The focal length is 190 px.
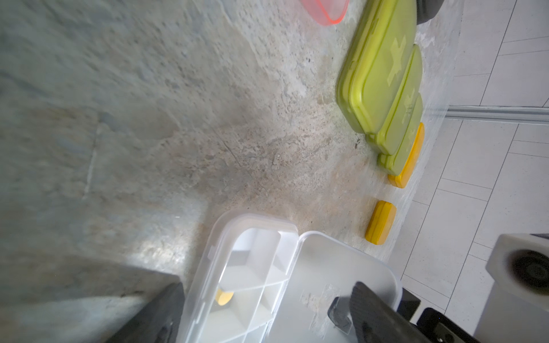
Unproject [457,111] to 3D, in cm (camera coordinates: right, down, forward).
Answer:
(62.1, -21.1, 62.4)

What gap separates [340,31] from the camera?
4.98 inches

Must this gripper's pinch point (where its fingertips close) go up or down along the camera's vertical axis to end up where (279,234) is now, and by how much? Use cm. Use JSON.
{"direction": "up", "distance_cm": 1.8}

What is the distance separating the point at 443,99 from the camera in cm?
50.0

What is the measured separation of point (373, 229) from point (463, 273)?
1.627ft

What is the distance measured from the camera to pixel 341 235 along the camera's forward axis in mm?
233

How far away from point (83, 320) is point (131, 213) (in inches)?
1.52

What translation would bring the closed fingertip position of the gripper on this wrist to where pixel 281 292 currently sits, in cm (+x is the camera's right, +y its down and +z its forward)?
(1.1, 3.2, 5.4)

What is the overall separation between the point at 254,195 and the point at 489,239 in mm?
773

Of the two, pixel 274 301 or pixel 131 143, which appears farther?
pixel 274 301

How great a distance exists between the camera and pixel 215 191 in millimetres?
92

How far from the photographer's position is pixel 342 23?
0.126 m

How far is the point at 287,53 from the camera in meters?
0.100

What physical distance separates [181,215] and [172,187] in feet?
0.043

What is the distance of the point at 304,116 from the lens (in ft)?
0.404

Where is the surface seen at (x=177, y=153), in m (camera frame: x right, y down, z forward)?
(-0.035, -0.010, 0.075)

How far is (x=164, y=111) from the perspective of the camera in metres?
0.068

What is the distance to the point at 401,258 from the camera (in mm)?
640

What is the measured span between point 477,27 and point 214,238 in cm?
66.4

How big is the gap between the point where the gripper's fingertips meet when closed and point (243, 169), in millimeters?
57

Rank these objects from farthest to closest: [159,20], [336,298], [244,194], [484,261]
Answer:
1. [484,261]
2. [336,298]
3. [244,194]
4. [159,20]

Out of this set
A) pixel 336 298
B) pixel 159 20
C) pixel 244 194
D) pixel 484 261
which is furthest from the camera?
pixel 484 261

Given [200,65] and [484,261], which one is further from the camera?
[484,261]

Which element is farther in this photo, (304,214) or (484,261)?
(484,261)

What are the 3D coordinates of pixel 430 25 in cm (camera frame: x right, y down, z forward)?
(21.9, -19.4, 25.6)

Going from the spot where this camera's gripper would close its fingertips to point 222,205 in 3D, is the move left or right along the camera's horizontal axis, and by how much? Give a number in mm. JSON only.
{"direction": "left", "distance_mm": 22}
